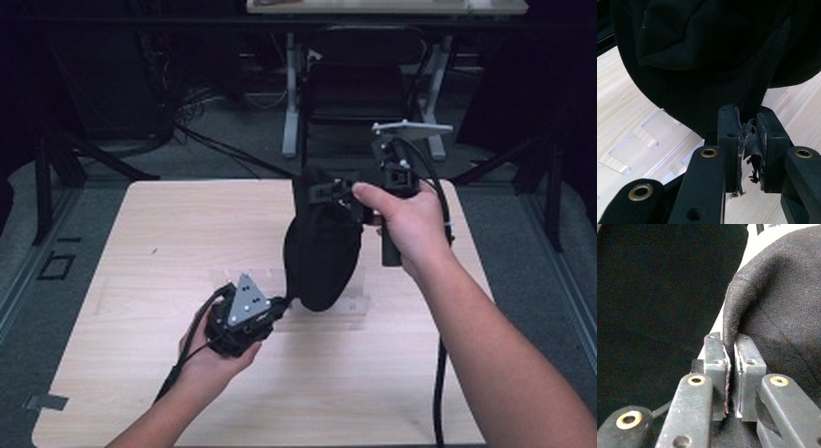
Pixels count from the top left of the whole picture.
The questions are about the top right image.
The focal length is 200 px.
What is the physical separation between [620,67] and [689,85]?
28.0cm

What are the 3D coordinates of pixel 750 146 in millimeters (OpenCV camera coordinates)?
(18, 15, 88)

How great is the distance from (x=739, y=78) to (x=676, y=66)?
0.05 metres

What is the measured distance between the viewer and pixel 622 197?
0.06 m

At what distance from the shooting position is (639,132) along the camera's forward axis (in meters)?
0.21

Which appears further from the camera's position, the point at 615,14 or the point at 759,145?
the point at 615,14

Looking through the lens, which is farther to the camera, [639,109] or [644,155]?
[639,109]

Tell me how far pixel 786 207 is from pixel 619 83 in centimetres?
37.0

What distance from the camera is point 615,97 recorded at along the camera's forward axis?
35.7 centimetres

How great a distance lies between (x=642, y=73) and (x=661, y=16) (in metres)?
0.08

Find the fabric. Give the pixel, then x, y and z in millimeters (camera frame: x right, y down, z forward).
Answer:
[715,56], at (5, -36, 133)

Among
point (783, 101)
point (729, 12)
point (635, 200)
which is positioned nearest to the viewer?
point (635, 200)

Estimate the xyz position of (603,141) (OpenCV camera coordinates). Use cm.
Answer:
(-14.9, 4.2, 30.3)

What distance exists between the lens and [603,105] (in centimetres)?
35.0

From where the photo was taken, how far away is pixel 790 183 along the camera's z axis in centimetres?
7.2

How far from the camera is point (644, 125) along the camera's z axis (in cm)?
21.1

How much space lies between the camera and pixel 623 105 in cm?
34.0

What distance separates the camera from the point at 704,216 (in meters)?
0.05
